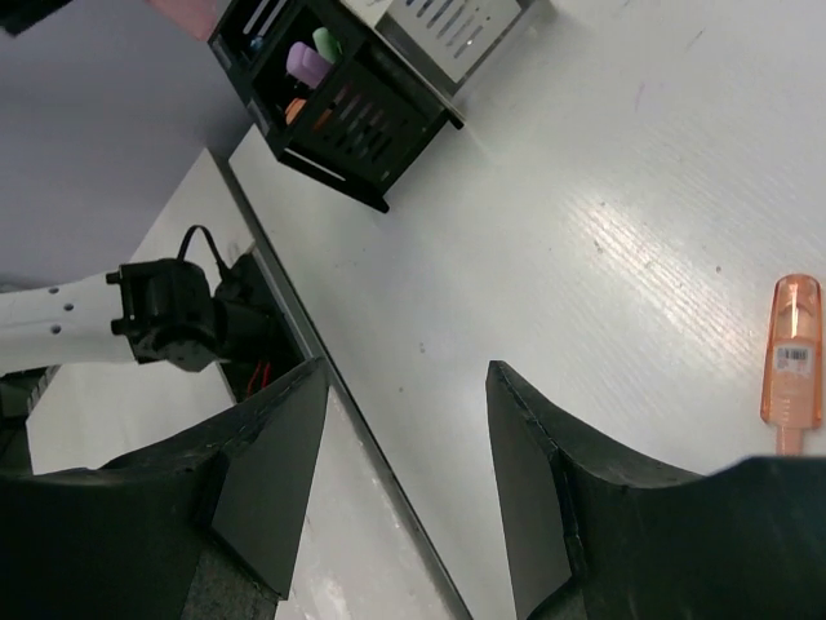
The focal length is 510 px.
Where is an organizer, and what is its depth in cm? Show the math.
Position in the image: (351, 132)
Opposite edges: (272, 149), (375, 33)
Apparent span = sqrt((375 - 272)^2 + (149 - 33)^2) = 155 px
Real span ≈ 11.0 cm
Distance = focal length * real span / apparent span = 510 * 11.0 / 155 = 36.2 cm
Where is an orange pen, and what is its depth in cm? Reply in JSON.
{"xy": [793, 390], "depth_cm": 26.7}
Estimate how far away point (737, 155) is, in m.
0.314
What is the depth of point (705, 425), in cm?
29.8
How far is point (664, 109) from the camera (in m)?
0.345
